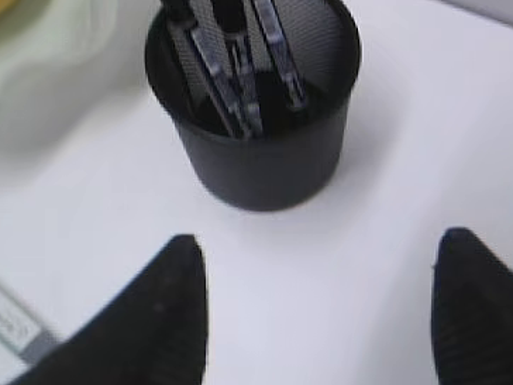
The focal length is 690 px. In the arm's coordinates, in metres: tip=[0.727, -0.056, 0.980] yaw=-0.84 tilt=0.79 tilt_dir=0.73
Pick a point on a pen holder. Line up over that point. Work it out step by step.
Pen holder: at (274, 171)
Where the gripper would land: (319, 357)
Offset right in the image: about -0.018 m
Offset up in the image: about 0.068 m
Image right, in the arm's axes = (cos(yaw), sin(yaw)) = (cos(-0.84), sin(-0.84)) = (0.667, -0.745)
Image up, in the arm's axes = (-sin(yaw), cos(yaw)) = (0.745, 0.667)
Move = offset right * image right + offset up * image up = -0.018 * (0.667, -0.745) + 0.068 * (0.745, 0.667) = (0.039, 0.059) m
Goal = tip + move = (0.727, -0.056) + (0.039, 0.059) = (0.766, 0.003) m
Length of the move = sqrt(0.039^2 + 0.059^2) = 0.071 m
Already lined up (within 0.02 m)? 0.071 >= 0.02, so no
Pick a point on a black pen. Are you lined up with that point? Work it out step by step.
Black pen: at (179, 16)
Where the gripper would land: (319, 357)
Offset right in the image: about -0.052 m
Offset up in the image: about 0.118 m
Image right, in the arm's axes = (cos(yaw), sin(yaw)) = (cos(-0.84), sin(-0.84)) = (0.667, -0.745)
Image up, in the arm's axes = (-sin(yaw), cos(yaw)) = (0.745, 0.667)
Move = offset right * image right + offset up * image up = -0.052 * (0.667, -0.745) + 0.118 * (0.745, 0.667) = (0.053, 0.117) m
Goal = tip + move = (0.727, -0.056) + (0.053, 0.117) = (0.780, 0.061) m
Length of the move = sqrt(0.053^2 + 0.117^2) = 0.128 m
Lined up (within 0.02 m)? 0.128 >= 0.02, so no
